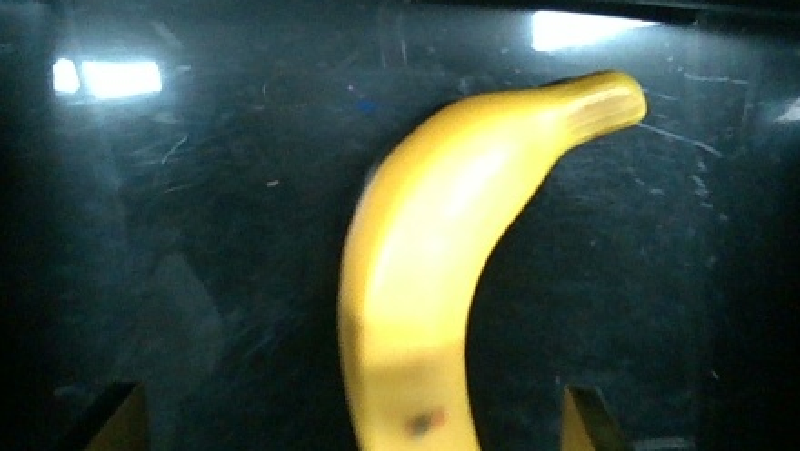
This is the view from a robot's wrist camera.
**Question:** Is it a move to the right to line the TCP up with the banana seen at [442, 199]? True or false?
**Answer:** true

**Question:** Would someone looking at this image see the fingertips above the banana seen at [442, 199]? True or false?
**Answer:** false

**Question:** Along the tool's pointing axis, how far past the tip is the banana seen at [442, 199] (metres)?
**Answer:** roughly 0.023 metres

